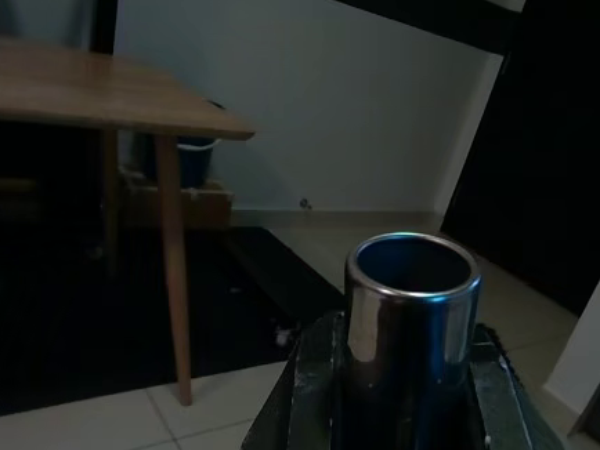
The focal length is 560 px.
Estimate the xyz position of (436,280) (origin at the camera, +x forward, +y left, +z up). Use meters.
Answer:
(0.078, -0.020, -0.008)

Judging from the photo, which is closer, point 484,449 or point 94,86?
point 484,449

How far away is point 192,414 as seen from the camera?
114.6 centimetres

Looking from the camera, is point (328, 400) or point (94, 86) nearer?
point (328, 400)

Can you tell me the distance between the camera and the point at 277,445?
6.8 cm

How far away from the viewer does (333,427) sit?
7.0 centimetres

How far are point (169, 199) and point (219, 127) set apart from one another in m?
0.17

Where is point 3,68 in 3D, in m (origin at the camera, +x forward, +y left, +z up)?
(0.981, 0.498, 0.263)

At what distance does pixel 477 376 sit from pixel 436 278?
0.050 ft

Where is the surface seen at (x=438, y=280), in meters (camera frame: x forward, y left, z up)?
(0.078, -0.020, -0.008)

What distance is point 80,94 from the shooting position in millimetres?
958

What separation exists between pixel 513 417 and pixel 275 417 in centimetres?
3.2

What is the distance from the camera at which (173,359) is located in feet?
4.26

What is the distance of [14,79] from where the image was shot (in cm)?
94.1

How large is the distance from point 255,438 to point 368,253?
0.03 metres

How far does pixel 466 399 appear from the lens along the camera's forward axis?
0.07m

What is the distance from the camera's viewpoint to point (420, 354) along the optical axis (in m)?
0.07

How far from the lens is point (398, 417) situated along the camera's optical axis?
0.07 m
